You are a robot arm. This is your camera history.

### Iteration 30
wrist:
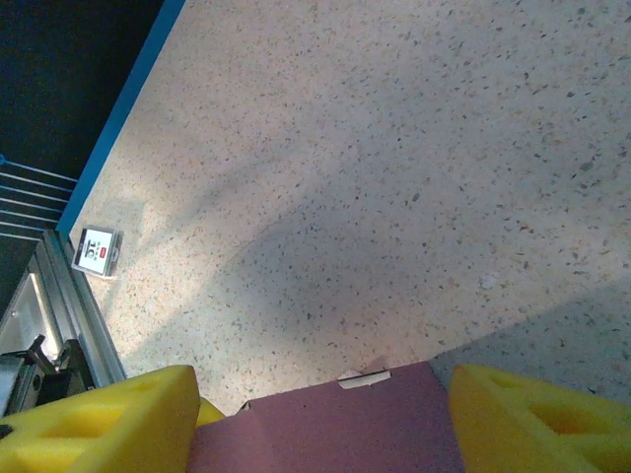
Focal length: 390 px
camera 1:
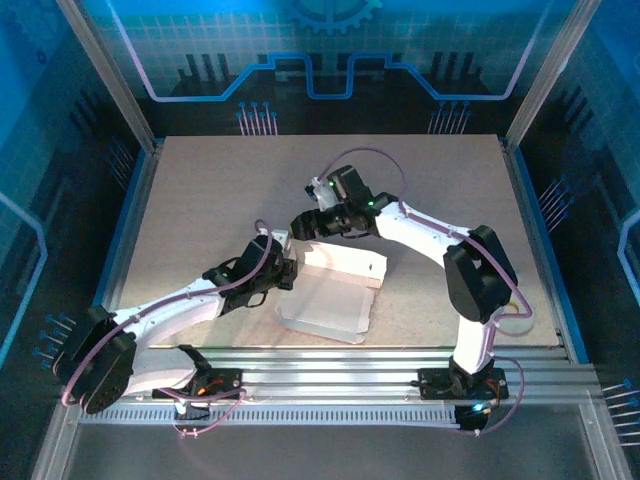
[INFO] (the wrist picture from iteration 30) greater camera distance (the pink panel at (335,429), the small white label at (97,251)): the small white label

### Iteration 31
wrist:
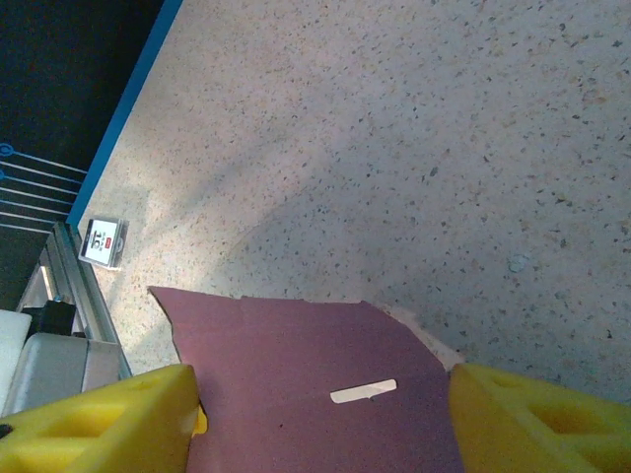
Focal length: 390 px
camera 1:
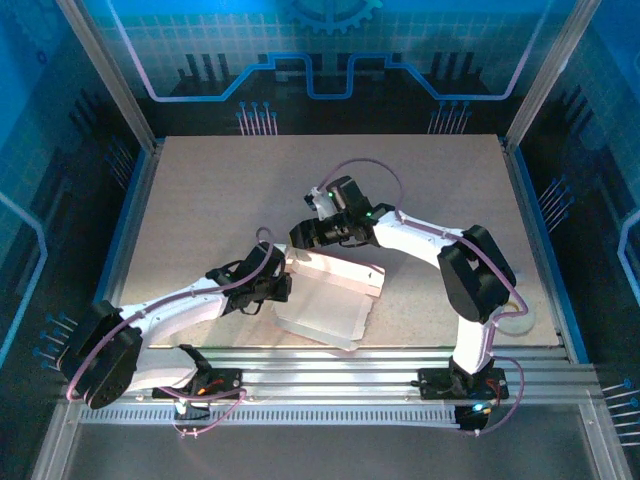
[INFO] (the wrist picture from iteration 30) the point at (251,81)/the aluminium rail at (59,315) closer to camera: the point at (251,81)
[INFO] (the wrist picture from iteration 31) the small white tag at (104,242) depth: 42.5 cm
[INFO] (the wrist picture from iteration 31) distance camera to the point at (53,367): 10.1 cm
